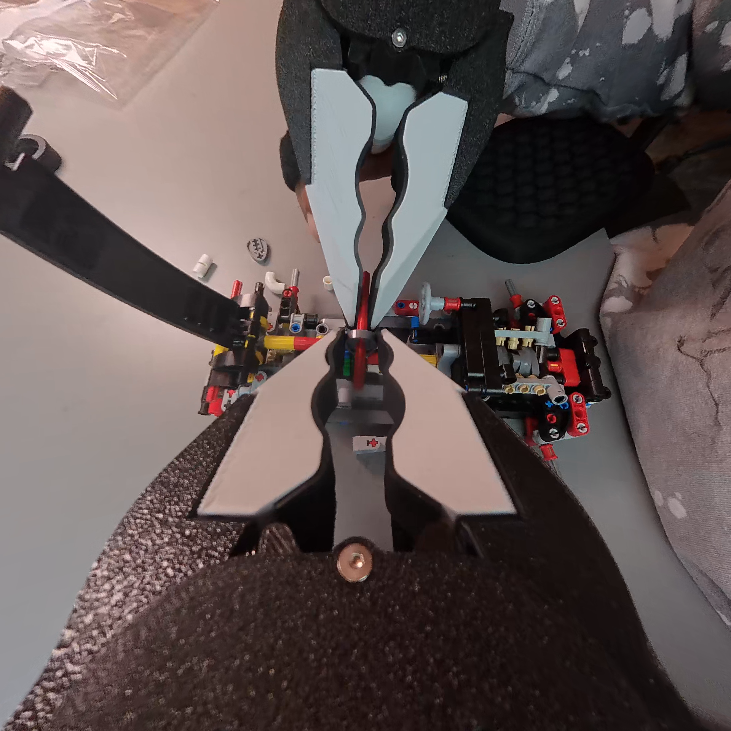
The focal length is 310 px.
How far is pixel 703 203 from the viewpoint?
1.098 m

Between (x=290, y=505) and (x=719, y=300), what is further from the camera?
(x=719, y=300)

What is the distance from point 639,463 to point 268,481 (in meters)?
0.221

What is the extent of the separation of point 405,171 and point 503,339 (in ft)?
0.340

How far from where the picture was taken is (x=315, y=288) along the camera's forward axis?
0.228m

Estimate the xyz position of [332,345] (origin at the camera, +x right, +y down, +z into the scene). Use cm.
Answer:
(-1.3, -0.8, 12.1)

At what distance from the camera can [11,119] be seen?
0.256 feet

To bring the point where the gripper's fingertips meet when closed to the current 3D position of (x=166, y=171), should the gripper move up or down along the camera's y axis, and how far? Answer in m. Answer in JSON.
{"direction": "up", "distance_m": 0.156}

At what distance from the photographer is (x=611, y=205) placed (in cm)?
23.7

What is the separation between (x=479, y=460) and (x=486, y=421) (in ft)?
0.048

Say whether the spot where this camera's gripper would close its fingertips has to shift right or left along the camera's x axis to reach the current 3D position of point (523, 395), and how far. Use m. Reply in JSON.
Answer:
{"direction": "right", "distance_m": 0.089}

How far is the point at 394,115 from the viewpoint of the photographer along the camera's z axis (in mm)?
144

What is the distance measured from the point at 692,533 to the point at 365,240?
26.0cm

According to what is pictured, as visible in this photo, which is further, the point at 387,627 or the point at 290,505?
the point at 290,505

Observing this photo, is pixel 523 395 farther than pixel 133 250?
Yes

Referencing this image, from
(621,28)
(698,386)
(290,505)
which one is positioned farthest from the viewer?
(621,28)

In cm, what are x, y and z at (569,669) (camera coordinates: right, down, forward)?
(2.7, 4.1, 4.1)

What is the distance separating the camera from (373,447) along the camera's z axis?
0.549 feet

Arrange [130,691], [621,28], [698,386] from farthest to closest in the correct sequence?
[621,28] → [698,386] → [130,691]

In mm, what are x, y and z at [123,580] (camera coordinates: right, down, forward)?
(-41, 37, 53)

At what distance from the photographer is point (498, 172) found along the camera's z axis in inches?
9.71

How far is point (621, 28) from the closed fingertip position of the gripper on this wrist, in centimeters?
27.1

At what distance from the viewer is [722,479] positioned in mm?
134

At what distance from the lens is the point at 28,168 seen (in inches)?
3.27

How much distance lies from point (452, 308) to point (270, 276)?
133 mm

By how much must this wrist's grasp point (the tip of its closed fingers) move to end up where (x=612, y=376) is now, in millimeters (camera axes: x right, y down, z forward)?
(165, 22, 52)

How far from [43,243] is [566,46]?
1.008 feet
